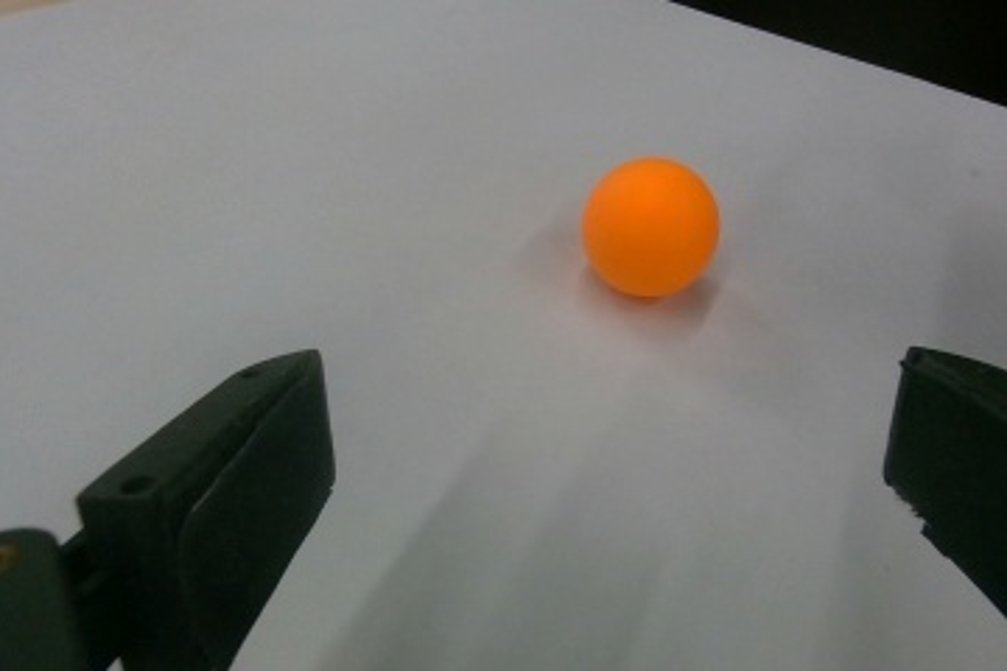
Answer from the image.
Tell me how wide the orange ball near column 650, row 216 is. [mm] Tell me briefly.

The orange ball near column 650, row 216 is approximately 38 millimeters in width.

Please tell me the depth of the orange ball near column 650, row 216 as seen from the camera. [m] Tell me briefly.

From the lens, the orange ball near column 650, row 216 is about 0.163 meters away.

